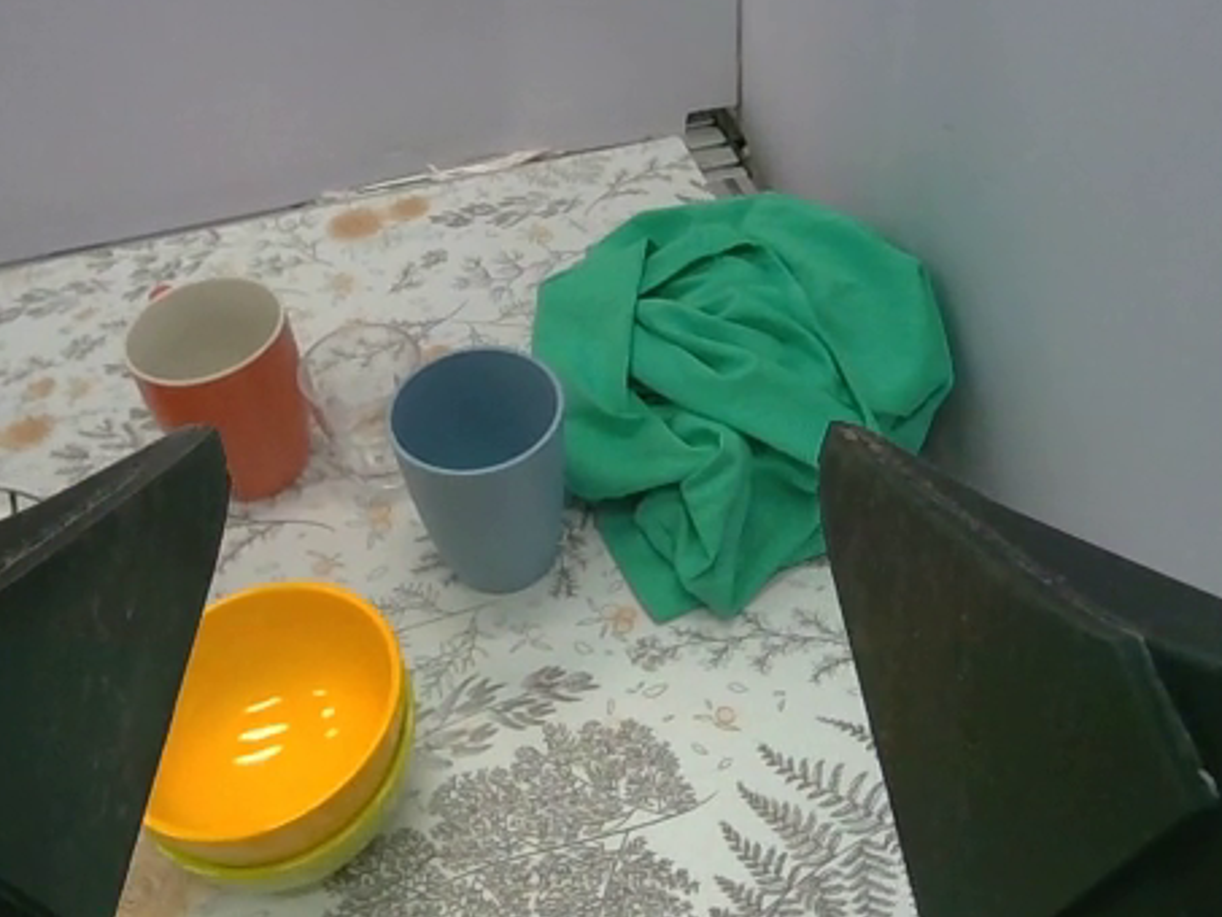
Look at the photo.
Which side of the photo is the orange mug @ (195, 349) not on, left or right?
A. left
B. right
Answer:
B
Starting above the orange mug @ (195, 349), does the gripper need to move right in the image to reach the light-blue cup @ (478, 416)?
A. yes
B. no
Answer:
A
